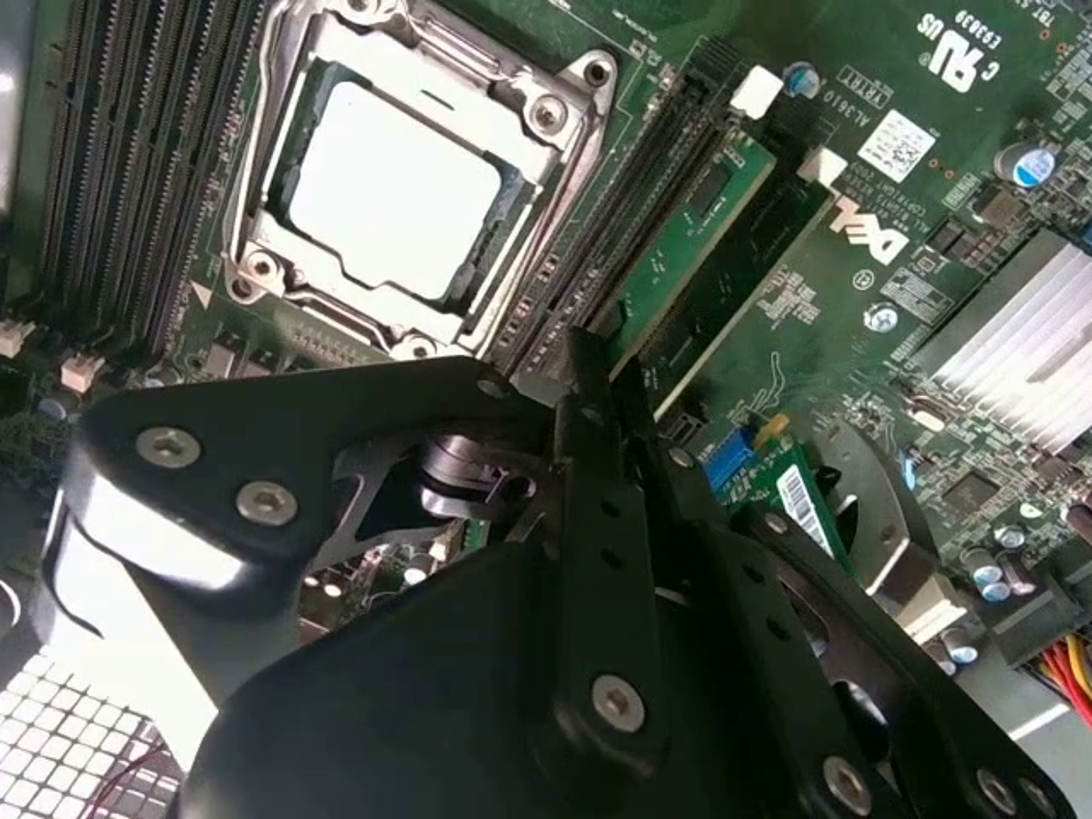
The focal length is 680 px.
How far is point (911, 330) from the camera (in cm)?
17.4
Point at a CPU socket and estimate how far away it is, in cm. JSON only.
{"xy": [403, 171], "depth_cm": 15.8}
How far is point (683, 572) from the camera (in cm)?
10.2
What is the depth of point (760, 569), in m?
0.096
